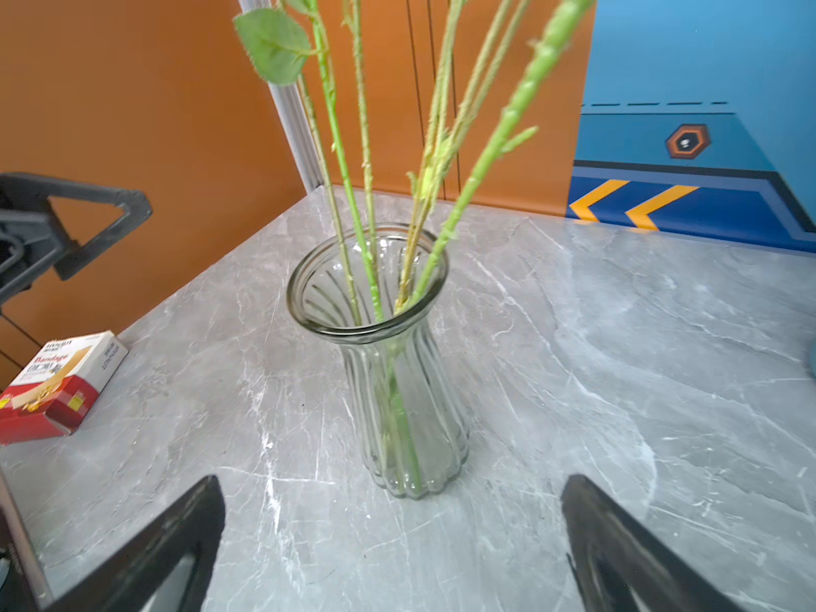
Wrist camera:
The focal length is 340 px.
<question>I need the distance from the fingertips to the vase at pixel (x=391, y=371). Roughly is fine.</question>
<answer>~0.13 metres</answer>
